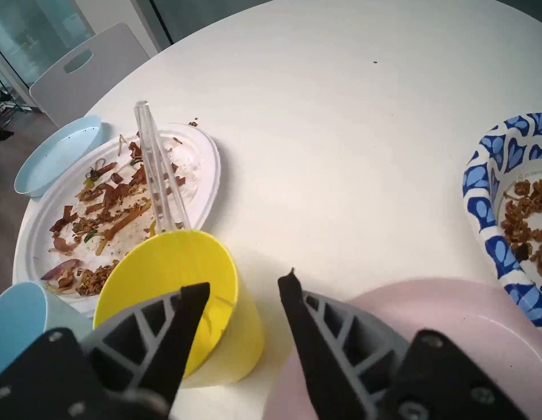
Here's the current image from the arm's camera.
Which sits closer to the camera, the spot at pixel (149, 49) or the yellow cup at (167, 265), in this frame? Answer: the yellow cup at (167, 265)
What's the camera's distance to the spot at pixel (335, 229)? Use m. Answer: 0.22m
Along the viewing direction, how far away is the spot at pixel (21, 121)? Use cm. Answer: 332cm
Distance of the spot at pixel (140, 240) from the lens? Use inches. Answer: 10in
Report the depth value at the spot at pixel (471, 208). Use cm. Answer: 15cm
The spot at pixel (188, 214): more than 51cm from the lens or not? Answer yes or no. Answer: no
